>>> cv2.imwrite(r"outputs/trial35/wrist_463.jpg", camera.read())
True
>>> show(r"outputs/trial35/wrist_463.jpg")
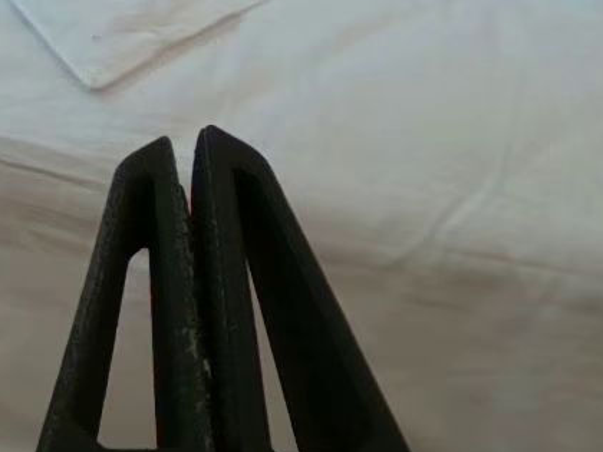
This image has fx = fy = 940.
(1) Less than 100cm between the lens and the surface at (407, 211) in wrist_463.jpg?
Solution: yep
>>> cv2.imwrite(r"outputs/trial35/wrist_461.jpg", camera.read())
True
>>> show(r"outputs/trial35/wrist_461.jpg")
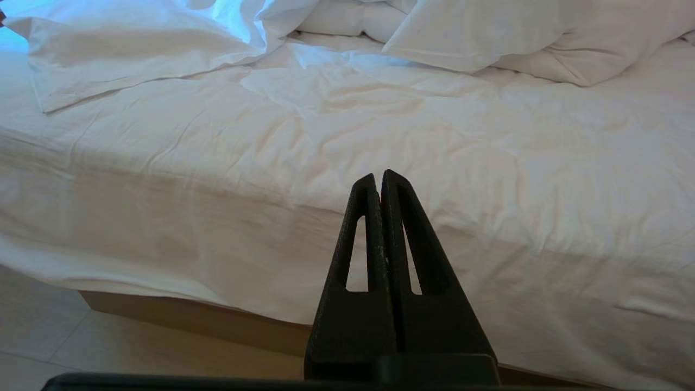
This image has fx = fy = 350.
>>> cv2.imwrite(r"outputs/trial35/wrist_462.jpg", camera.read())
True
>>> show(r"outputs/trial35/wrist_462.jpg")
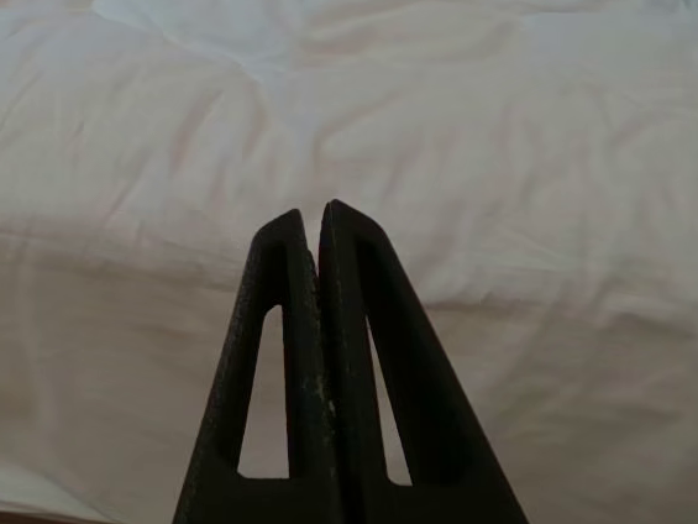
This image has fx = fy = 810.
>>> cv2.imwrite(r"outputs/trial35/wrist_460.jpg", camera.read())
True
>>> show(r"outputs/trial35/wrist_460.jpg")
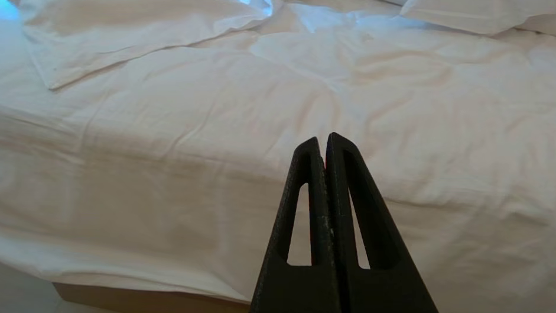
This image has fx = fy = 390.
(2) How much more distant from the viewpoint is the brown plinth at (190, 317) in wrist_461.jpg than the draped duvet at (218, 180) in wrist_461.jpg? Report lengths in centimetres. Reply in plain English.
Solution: Around 34.9cm deeper.
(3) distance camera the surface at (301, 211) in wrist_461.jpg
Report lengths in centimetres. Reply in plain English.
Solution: 43.6cm.
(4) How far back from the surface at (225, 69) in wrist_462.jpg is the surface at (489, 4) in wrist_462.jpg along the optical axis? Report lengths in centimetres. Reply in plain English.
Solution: Approximately 11.8cm.
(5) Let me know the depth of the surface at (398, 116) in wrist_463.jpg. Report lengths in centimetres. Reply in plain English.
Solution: It's about 46.8cm away.
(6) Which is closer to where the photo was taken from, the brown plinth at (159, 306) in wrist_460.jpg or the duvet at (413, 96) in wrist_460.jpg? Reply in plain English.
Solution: The duvet is in front.
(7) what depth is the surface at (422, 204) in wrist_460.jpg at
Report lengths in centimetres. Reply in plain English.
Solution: It's roughly 41.0cm from the lens.
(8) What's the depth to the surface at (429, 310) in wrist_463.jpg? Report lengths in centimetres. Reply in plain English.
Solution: Somewhere near 46.6cm.
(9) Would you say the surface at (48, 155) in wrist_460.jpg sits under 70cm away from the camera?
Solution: yep
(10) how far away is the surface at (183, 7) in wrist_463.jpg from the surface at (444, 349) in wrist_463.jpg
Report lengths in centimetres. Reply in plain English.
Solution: roughly 21.3cm
